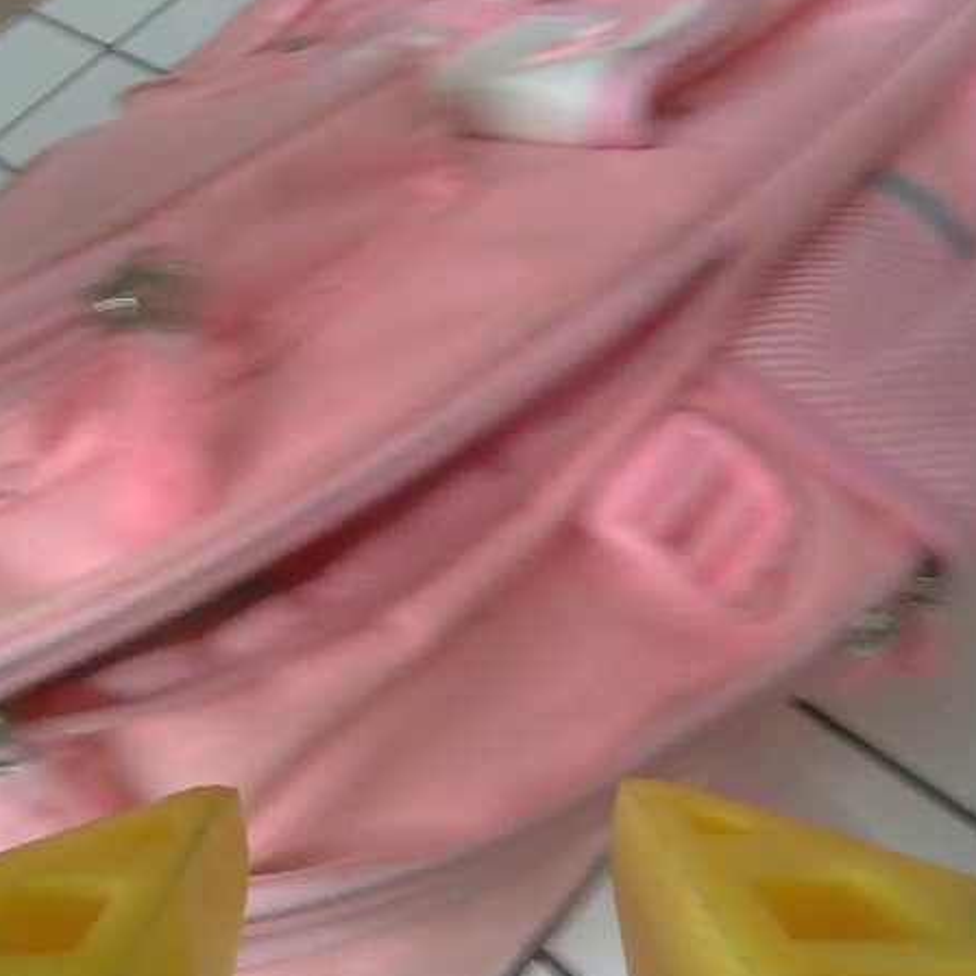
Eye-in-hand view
* **TCP lateral offset to the bag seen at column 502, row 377:** right: 1.3 centimeters
* **remaining gripper advance to the bag:** 7.0 centimeters
